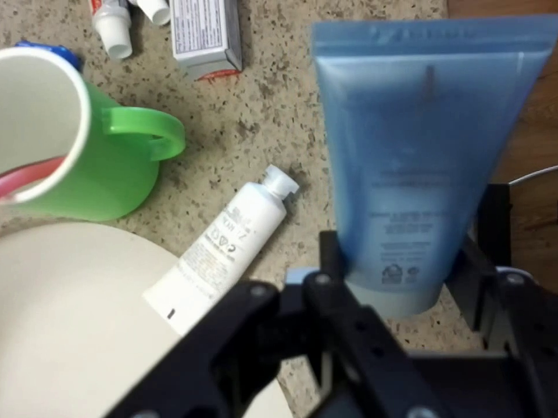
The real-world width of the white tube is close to 0.033 m.
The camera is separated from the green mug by 0.234 m.
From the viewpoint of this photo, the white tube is 0.243 m away.
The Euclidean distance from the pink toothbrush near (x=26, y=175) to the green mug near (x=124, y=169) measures 0.047 m.
